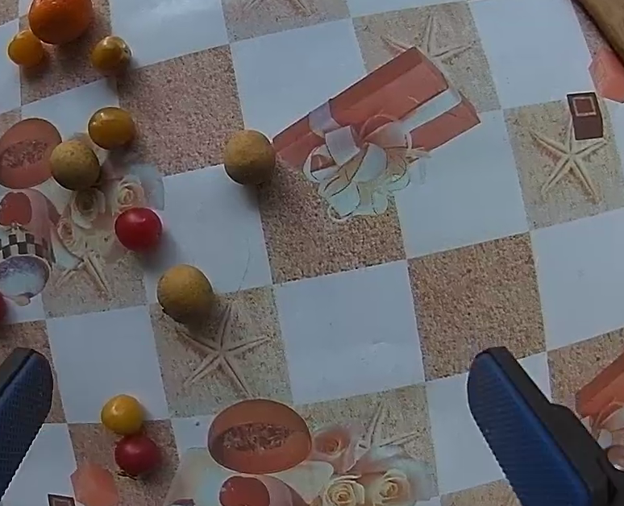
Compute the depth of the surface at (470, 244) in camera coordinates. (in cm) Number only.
23.8

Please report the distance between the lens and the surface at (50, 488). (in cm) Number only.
24.6

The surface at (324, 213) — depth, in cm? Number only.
24.1

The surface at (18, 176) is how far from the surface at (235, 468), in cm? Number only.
20.5

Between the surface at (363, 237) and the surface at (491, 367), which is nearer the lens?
surface at (491, 367)

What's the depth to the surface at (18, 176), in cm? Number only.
24.9

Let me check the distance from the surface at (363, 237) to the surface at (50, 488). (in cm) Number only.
23.6

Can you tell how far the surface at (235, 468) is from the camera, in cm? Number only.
24.2

